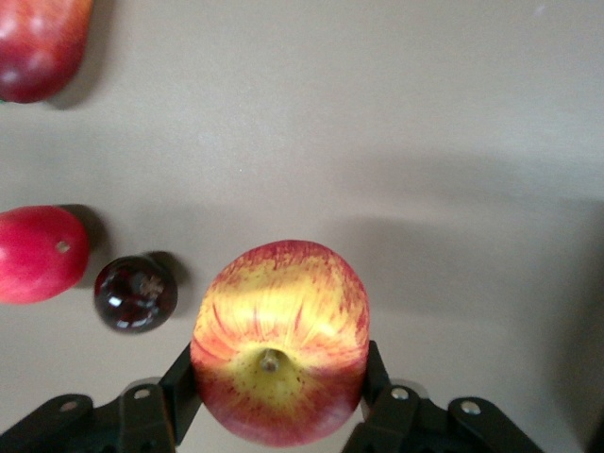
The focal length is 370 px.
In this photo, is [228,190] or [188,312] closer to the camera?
[228,190]

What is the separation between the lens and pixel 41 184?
0.306 meters

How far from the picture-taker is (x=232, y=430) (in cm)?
13.5

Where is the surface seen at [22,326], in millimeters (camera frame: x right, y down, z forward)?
(-264, 89, 339)

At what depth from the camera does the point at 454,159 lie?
0.267 meters

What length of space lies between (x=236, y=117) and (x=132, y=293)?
5.93 inches

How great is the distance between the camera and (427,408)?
4.38 inches

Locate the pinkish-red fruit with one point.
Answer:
[40, 253]

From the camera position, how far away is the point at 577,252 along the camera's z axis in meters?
0.272

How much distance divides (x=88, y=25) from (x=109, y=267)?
0.176 meters

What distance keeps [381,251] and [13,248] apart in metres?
0.264

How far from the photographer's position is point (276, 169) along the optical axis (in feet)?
0.927

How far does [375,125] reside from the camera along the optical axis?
0.268m

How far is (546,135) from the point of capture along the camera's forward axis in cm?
25.7

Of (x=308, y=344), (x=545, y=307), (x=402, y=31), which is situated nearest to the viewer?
(x=308, y=344)

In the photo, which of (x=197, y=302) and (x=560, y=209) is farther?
(x=197, y=302)

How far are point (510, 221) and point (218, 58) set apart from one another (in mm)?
249

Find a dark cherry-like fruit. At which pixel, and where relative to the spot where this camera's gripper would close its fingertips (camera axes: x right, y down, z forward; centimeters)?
[135, 293], offset (-11.3, -1.7, 10.0)

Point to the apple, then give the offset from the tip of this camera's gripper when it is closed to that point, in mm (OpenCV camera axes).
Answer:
(280, 340), offset (2, -25, -40)

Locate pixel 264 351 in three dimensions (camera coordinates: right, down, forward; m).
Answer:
(-0.015, 0.044, 0.133)
